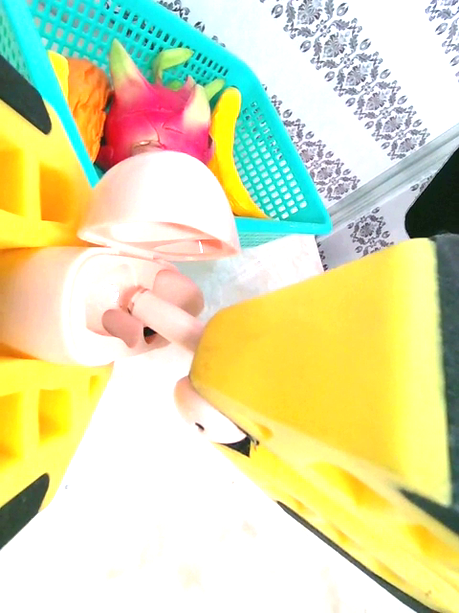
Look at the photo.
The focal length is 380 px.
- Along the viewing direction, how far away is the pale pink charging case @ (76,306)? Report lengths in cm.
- The pale pink charging case @ (76,306) is at a depth of 5.7 centimeters.
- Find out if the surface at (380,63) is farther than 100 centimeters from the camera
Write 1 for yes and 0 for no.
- 0
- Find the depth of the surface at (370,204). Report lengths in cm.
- From the look of it, the surface at (370,204) is 72.1 centimeters from the camera.
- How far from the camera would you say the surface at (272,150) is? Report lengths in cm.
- The photo places the surface at (272,150) at a depth of 50.1 centimeters.
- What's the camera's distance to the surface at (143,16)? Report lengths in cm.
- The camera sees the surface at (143,16) at a depth of 36.9 centimeters.
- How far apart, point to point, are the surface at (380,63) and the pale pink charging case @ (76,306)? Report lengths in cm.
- The straight-line distance between the surface at (380,63) and the pale pink charging case @ (76,306) is 62.0 centimeters.
